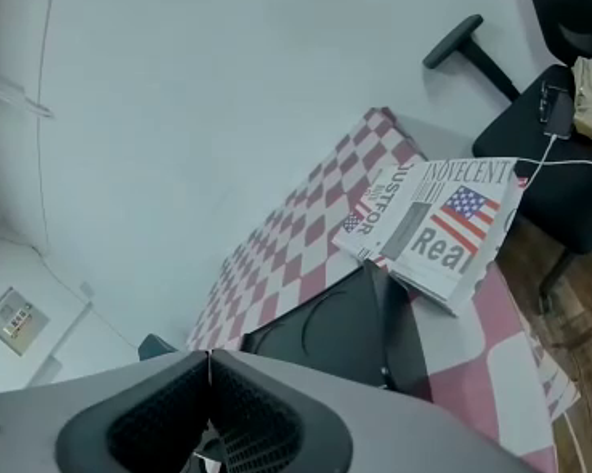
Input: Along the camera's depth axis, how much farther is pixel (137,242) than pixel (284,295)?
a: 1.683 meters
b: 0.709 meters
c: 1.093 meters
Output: b
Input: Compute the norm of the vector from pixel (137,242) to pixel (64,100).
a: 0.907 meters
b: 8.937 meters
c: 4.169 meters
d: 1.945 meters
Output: a
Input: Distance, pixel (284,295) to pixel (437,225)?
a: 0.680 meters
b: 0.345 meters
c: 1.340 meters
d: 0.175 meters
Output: b
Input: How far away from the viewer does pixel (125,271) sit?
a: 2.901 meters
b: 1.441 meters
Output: b
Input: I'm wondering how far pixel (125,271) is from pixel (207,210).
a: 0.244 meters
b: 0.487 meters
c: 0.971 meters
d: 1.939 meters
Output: c
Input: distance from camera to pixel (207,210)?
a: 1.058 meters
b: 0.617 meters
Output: a
